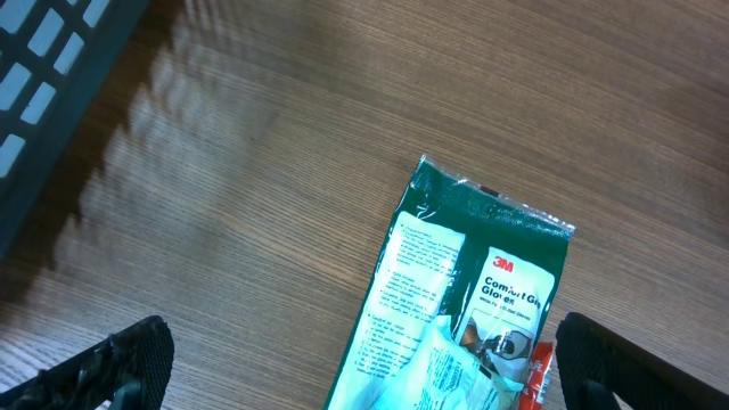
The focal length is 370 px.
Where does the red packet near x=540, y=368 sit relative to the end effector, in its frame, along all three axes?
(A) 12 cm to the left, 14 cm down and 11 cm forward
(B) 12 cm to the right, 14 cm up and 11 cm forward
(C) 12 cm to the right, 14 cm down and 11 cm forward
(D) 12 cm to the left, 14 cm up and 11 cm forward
C

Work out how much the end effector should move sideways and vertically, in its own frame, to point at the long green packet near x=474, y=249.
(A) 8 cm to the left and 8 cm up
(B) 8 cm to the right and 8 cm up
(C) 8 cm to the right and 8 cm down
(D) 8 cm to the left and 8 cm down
C

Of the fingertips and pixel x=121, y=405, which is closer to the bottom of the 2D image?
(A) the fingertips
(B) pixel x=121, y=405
B

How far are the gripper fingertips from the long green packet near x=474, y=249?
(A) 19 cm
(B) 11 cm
A

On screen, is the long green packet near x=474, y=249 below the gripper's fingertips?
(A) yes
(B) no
B

